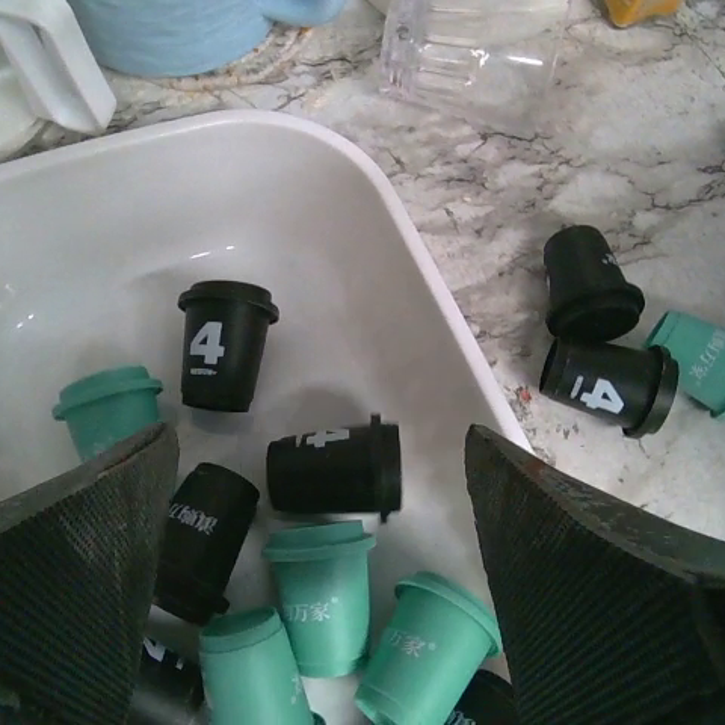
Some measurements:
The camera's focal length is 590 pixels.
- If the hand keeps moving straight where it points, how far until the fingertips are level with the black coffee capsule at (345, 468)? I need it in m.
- 0.014 metres
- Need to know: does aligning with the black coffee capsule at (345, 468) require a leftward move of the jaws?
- no
